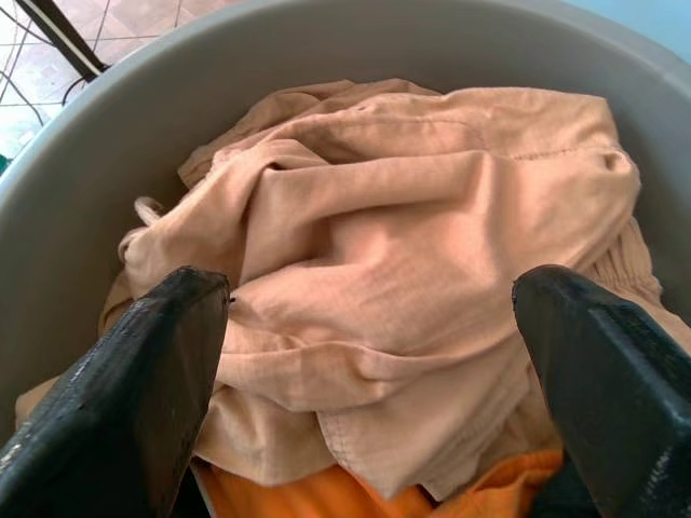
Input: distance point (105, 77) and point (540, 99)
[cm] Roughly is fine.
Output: 19 cm
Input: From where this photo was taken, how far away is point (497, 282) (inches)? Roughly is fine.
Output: 5 in
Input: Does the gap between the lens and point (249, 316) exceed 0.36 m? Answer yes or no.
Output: no
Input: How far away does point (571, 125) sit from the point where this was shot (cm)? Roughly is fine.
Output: 18 cm
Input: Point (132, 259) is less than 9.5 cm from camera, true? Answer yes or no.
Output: no
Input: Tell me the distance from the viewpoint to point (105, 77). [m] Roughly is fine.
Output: 0.19 m
